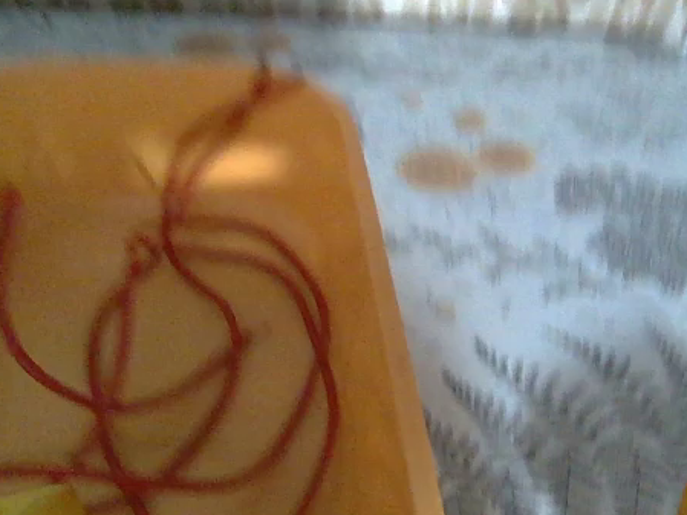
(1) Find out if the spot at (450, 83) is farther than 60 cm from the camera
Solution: No.
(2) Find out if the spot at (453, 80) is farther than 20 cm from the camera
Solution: Yes.
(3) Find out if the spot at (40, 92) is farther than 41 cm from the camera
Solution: No.
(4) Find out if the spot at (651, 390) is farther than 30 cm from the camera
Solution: No.
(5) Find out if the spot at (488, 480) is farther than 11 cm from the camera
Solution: Yes.
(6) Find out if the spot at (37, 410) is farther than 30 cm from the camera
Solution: No.
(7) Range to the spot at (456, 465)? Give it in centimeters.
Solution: 18.8 cm.
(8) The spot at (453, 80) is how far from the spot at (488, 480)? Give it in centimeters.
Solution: 26.0 cm.
